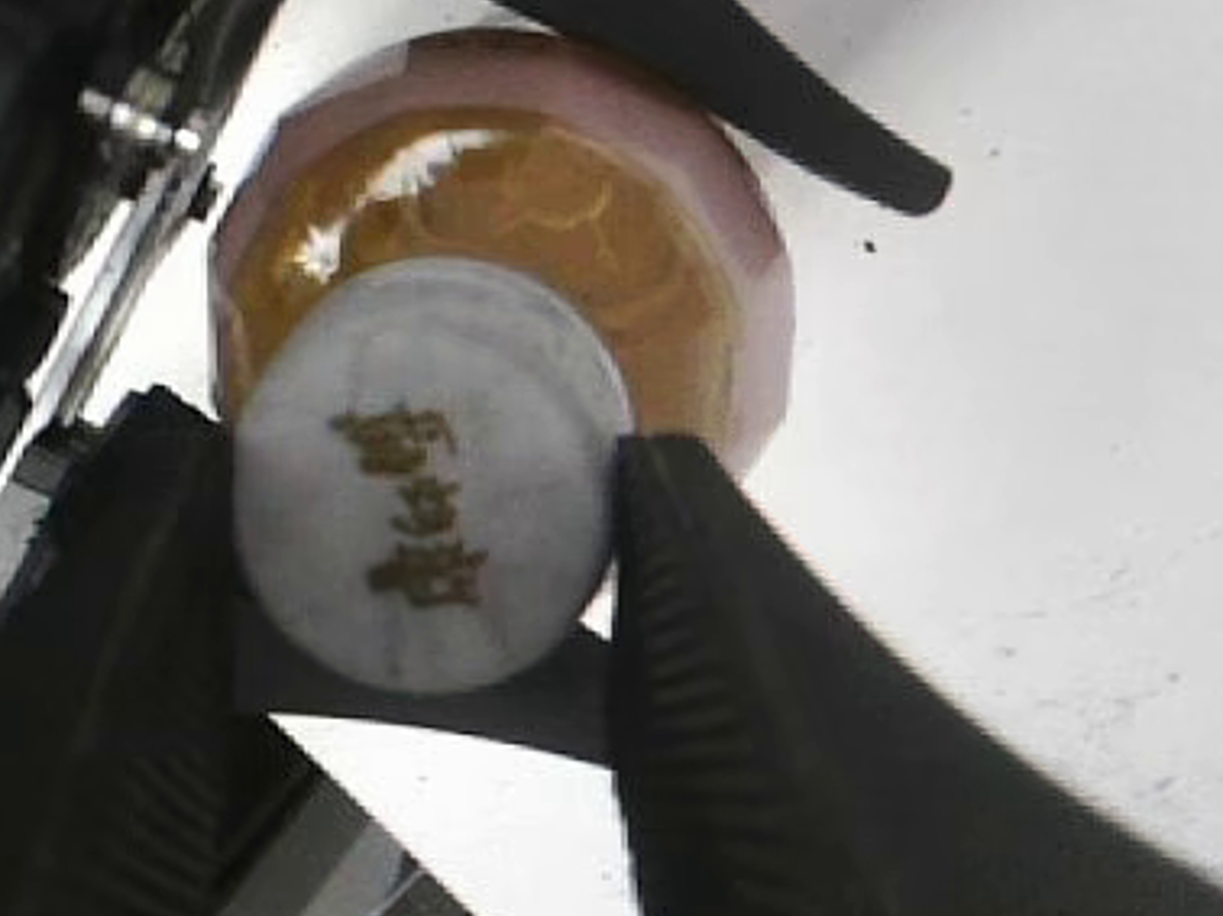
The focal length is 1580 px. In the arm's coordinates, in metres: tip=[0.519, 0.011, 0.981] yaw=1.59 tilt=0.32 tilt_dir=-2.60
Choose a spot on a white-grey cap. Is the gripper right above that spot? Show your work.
White-grey cap: at (422, 493)
Spot straight below the gripper: (429, 558)
Gap right in the picture ≈ 0.002 m
Gap up in the picture ≈ 0.010 m
Picture right, in the arm's axes = (cos(yaw), sin(yaw)) = (cos(1.59), sin(1.59)) = (-0.019, 1.000)
Picture up, in the arm's axes = (-sin(yaw), cos(yaw)) = (-1.000, -0.019)
Move = gap right * picture right + gap up * picture up = 0.002 * (-0.019, 1.000) + 0.010 * (-1.000, -0.019) = (-0.010, 0.002) m
New position = tip + move = (0.519, 0.011) + (-0.010, 0.002) = (0.509, 0.013) m
Distance to move = sqrt((-0.010)^2 + 0.002^2) = 0.010 m
Lined up (within 0.02 m)? 0.010 < 0.02, so yes
